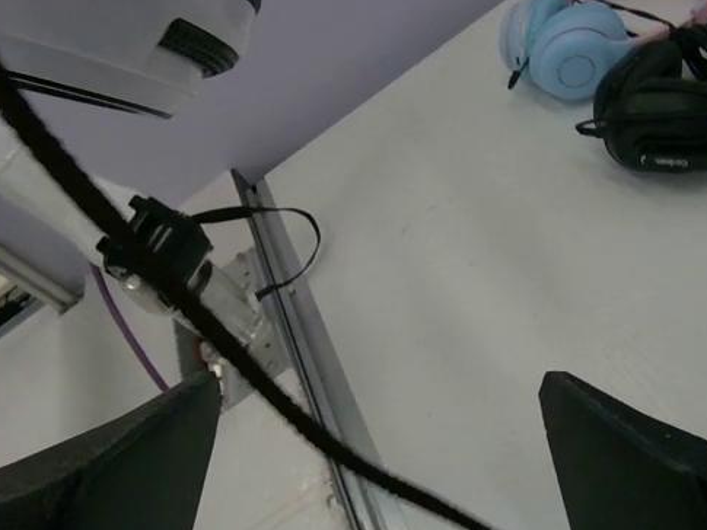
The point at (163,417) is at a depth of 114 mm.
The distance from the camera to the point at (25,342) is 842 mm.
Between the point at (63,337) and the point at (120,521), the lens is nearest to the point at (120,521).
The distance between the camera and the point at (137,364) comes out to 668 mm.
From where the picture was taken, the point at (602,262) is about 436 mm away.
